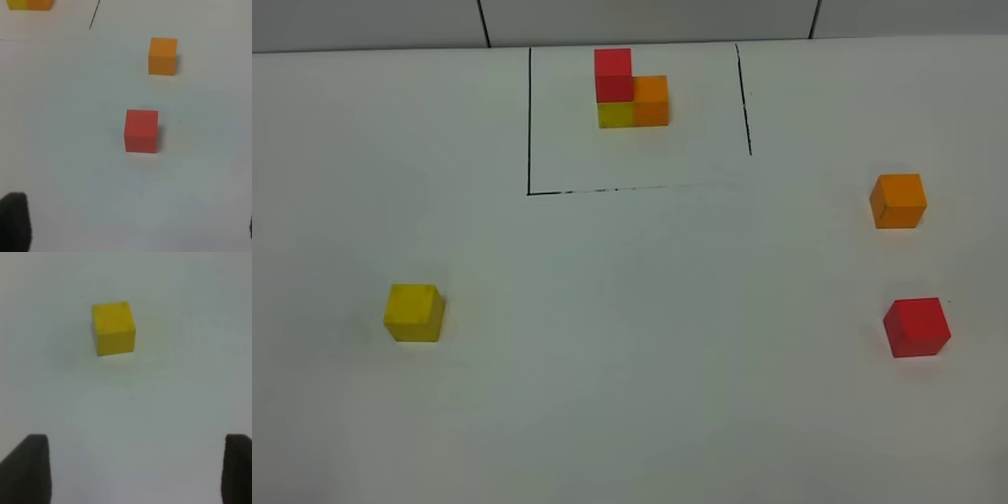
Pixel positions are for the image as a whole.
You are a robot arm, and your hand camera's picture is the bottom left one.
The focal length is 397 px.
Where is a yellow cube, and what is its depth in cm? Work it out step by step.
Pixel: (113, 329)
Edge pixels: (110, 302), (117, 354)
Apparent span = √((117 - 110)² + (354 - 302)²) = 52 px
Physical span ≈ 5.5 cm
Distance = focal length · physical span / apparent span = 397 · 5.5 / 52 = 42.0 cm
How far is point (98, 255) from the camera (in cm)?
52.2
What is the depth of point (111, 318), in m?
0.40
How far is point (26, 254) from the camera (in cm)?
52.3
